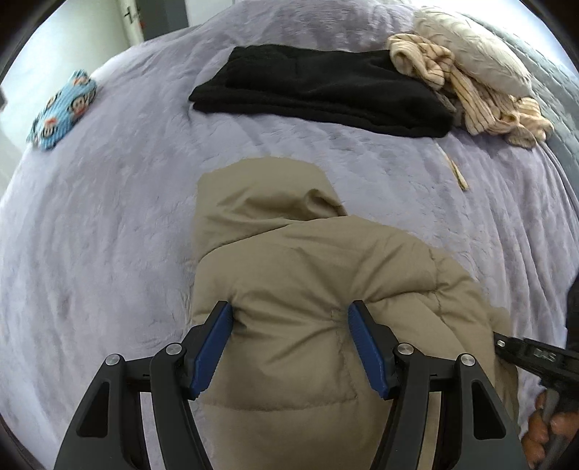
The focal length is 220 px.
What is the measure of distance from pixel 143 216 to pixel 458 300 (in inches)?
12.96

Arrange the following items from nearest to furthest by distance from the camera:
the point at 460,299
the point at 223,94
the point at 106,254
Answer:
the point at 460,299 < the point at 106,254 < the point at 223,94

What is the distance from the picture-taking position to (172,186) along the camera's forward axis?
0.856ft

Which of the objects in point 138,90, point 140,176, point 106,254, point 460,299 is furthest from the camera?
point 138,90

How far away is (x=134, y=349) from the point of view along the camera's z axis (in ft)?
0.546

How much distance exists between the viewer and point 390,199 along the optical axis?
0.263 metres

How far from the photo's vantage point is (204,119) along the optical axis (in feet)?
1.075

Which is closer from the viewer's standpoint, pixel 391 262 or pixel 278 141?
pixel 391 262

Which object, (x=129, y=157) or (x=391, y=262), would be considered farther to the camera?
(x=129, y=157)

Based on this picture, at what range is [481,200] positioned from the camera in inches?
10.94

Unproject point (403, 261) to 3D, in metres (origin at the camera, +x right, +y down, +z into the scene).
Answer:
(0.066, 0.015, 0.118)

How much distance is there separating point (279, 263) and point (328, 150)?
0.241 meters

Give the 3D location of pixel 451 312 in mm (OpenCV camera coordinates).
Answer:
(105, 48, 111)

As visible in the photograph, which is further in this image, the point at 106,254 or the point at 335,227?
the point at 106,254

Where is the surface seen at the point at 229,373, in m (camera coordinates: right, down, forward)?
(-0.034, 0.076, 0.103)

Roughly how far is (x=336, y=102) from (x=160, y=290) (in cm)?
38.0

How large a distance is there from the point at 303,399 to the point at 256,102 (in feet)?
1.302

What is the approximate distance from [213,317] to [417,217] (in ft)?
0.845

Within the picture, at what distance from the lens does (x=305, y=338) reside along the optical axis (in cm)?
10.8

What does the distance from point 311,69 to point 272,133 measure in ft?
0.542

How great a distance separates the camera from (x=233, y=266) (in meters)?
0.119

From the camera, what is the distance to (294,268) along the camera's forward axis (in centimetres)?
11.6

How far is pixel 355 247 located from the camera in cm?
12.0
